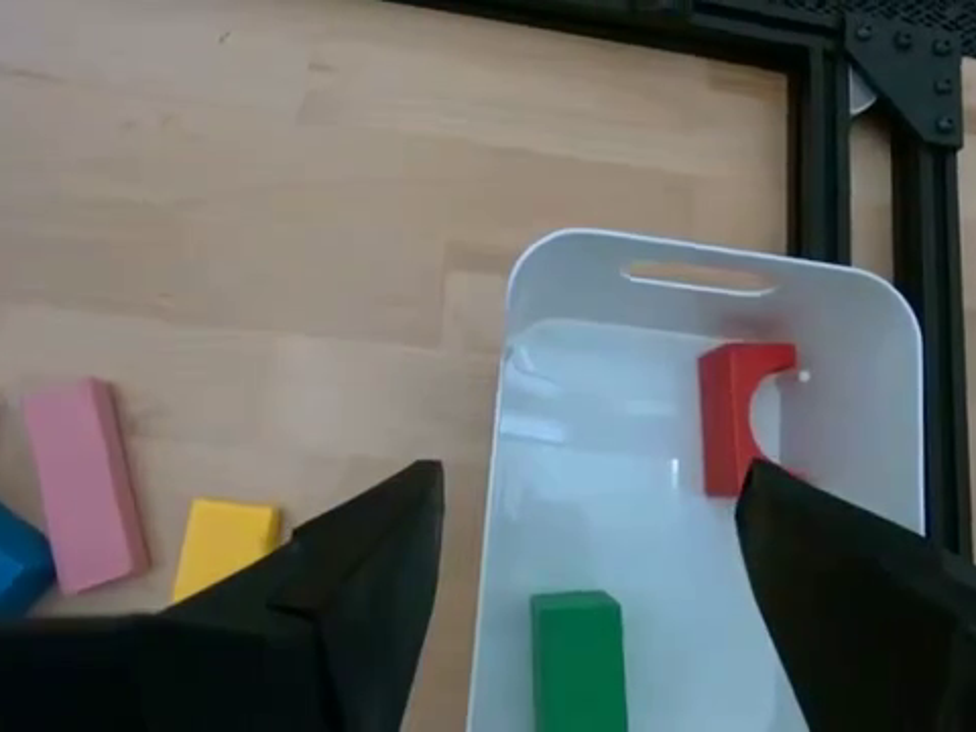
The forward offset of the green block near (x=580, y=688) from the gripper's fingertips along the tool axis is 79 millimeters.
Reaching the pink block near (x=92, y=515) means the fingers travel 170 millimeters to the left, 76 millimeters down and 103 millimeters forward.
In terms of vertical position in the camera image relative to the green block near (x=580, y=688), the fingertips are further up.
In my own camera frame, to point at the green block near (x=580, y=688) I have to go down.
